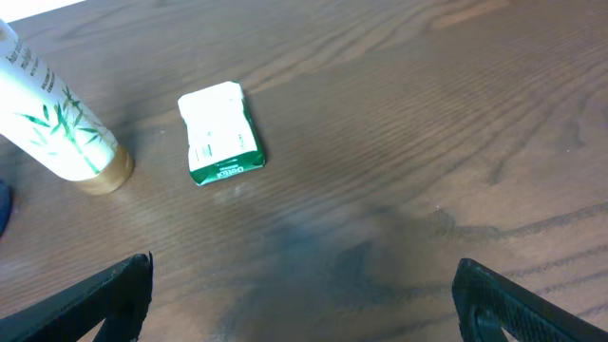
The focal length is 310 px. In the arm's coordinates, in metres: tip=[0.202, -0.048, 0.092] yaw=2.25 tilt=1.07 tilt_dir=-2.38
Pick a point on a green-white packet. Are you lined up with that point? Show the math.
Green-white packet: at (224, 151)
Where the gripper would land if it went straight down: (327, 335)
Gap right in the image ≈ -0.071 m
Gap up in the image ≈ 0.122 m
Image right, in the arm's axes = (cos(yaw), sin(yaw)) = (cos(2.25), sin(2.25)) = (-0.628, 0.778)
Image up, in the arm's axes = (-sin(yaw), cos(yaw)) = (-0.778, -0.628)
Move = gap right × image right + gap up × image up = -0.071 × (-0.628, 0.778) + 0.122 × (-0.778, -0.628) = (-0.050, -0.132) m
Goal = tip + move = (0.202, -0.048) + (-0.050, -0.132) = (0.152, -0.180) m
Length of the move = √((-0.050)² + (-0.132)²) = 0.141 m
Lined up (within 0.02 m)? 0.141 ≥ 0.02, so no
